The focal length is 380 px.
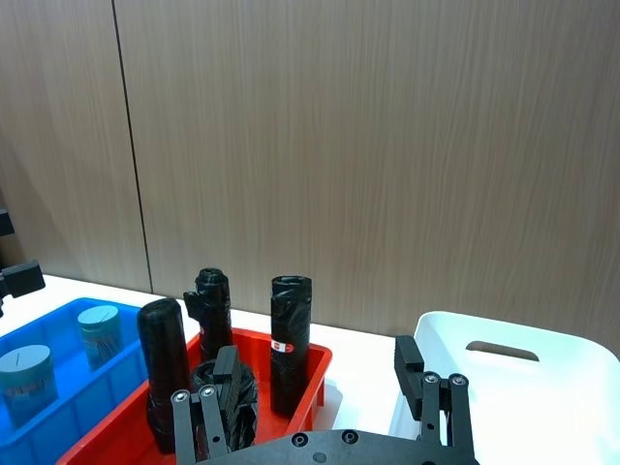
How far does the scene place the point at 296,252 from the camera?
62.7cm

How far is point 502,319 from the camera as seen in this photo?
55.7 centimetres

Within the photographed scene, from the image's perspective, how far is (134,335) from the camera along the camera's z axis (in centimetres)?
54.9

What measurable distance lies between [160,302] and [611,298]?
0.56m

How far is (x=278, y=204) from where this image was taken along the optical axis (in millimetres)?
611

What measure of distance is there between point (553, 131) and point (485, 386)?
325mm

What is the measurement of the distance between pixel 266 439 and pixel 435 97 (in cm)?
46.5

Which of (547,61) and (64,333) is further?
(64,333)

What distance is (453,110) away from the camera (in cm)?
49.5

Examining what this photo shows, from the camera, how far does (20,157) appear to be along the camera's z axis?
73.1 centimetres

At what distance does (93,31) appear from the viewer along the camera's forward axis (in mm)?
608

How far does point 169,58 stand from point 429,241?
48.8cm

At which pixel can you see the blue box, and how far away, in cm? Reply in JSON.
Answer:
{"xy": [68, 412], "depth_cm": 38.2}

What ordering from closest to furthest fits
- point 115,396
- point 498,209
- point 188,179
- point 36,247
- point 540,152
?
point 115,396
point 540,152
point 498,209
point 188,179
point 36,247

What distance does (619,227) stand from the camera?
474 millimetres

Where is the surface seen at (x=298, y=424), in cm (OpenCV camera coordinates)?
(-0.9, 18.0, 35.7)

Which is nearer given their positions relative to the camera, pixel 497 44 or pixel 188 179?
pixel 497 44

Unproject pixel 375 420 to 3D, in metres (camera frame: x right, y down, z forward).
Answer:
(0.080, 0.224, 0.452)
